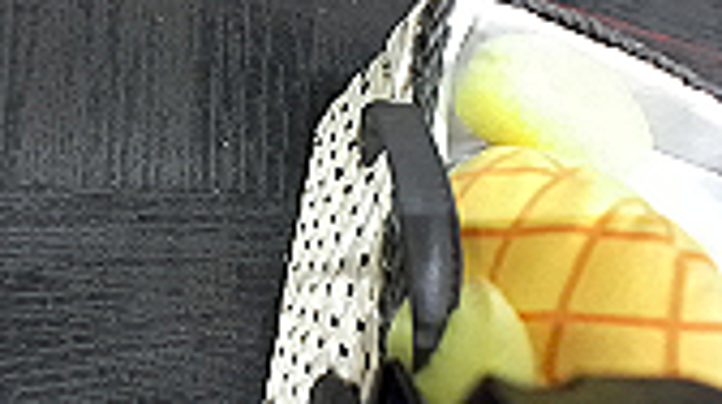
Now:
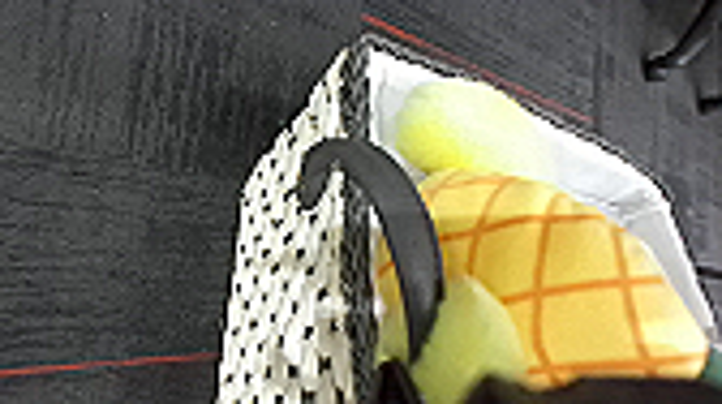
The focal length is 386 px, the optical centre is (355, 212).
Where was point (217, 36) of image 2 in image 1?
[288, 25]
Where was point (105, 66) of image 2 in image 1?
[164, 80]
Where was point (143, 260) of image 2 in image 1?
[235, 320]
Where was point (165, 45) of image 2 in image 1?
[230, 43]
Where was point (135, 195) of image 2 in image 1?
[218, 237]
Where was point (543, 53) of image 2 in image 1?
out of view
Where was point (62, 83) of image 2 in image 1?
[116, 108]
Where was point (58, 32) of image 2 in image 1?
[106, 46]
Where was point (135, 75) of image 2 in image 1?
[200, 85]
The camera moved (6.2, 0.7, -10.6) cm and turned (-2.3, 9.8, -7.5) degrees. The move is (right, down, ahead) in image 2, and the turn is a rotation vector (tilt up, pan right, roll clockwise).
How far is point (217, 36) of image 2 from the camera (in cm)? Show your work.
Match in image 1: (288, 25)
Lens distortion: small
With the camera's turn undone = (288, 25) rotated by (2.3, -9.8, 7.5) degrees = (243, -15)
Parallax in y = -15 - 36 = -51 px
Pixels from centre = -15 - 212 = -227 px
Depth = (focal length * move down - pixels from centre * move ahead) / parallax = (386 * 0.7 - (-227) * (-10.6)) / (-51) = (270.2 - 2406.2) / (-51) = -2136 / (-51) = 41.9 cm
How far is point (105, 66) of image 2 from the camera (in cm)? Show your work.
Match in image 1: (164, 80)
Lens distortion: small
With the camera's turn undone = (164, 80) rotated by (2.3, -9.8, 7.5) degrees = (93, 16)
Parallax in y = 16 - 66 = -50 px
Pixels from centre = 16 - 212 = -196 px
Depth = (focal length * move down - pixels from centre * move ahead) / parallax = (386 * 0.7 - (-196) * (-10.6)) / (-50) = (270.2 - 2077.6) / (-50) = -1807.4 / (-50) = 36.1 cm
